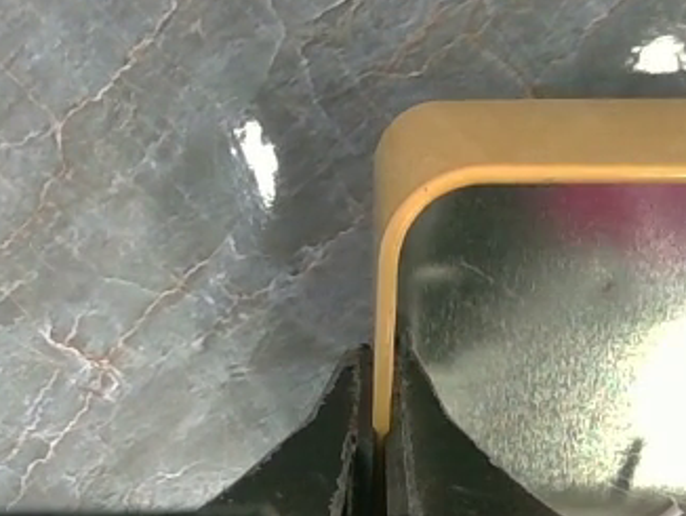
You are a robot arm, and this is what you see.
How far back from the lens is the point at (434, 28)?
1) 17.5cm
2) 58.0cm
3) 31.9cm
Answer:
1
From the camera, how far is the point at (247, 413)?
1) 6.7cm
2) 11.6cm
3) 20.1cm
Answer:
3
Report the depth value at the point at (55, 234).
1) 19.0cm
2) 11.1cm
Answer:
1
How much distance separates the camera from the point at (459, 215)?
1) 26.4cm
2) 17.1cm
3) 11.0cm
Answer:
2
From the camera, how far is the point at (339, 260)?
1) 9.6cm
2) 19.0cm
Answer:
2
